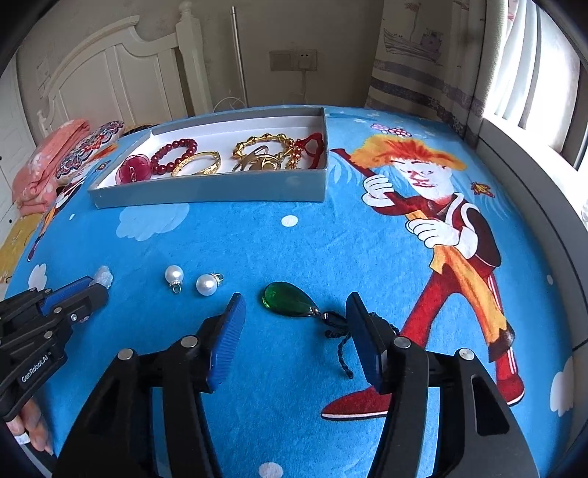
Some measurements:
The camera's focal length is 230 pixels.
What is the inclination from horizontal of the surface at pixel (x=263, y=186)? About 88 deg
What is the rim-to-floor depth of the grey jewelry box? About 1 inch
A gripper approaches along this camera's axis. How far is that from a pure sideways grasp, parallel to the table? About 50 deg
